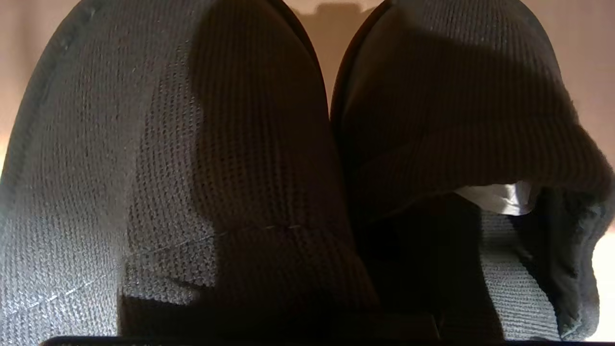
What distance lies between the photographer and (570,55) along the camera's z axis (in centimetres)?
33.1

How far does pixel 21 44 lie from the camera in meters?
0.366

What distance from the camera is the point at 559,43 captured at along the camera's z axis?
32.9cm

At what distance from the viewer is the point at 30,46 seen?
1.200 ft

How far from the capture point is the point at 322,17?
33.9 cm
